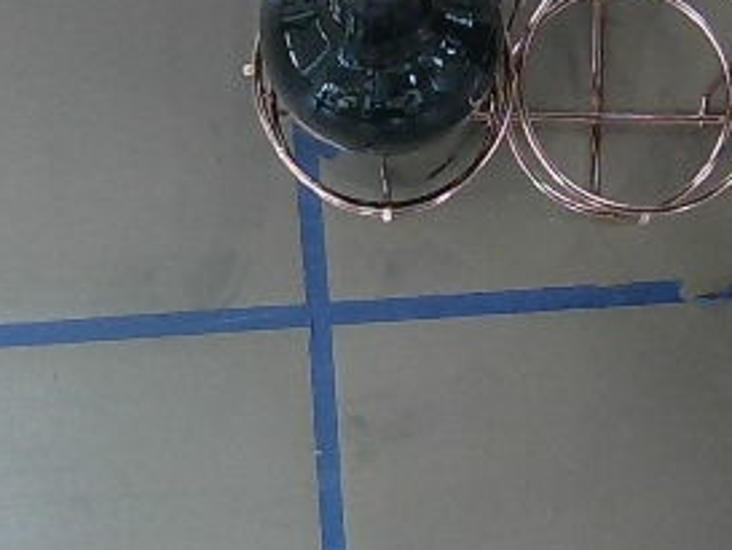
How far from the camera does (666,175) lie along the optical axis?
0.522m

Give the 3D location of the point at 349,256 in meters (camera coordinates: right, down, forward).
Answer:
(-0.007, -0.008, 0.527)

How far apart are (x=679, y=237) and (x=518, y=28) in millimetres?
111

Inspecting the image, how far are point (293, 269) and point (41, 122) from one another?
4.78 inches

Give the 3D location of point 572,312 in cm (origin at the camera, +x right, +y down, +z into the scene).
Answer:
(8.8, 1.6, 52.4)

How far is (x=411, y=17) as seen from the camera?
31.6cm

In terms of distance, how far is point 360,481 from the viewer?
0.529 m

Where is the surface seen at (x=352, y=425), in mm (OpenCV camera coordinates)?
(-6, 64, 529)

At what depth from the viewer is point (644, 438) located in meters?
0.524

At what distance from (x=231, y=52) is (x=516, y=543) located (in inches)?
9.47

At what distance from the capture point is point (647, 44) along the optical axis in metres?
0.520

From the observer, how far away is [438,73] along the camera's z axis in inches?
13.87

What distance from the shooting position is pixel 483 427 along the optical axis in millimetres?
526

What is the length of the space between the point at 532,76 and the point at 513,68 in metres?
0.080

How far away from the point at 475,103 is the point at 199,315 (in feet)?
0.662

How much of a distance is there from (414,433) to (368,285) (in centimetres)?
6.6

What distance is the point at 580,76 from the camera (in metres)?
0.521

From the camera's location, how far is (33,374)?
0.533 m
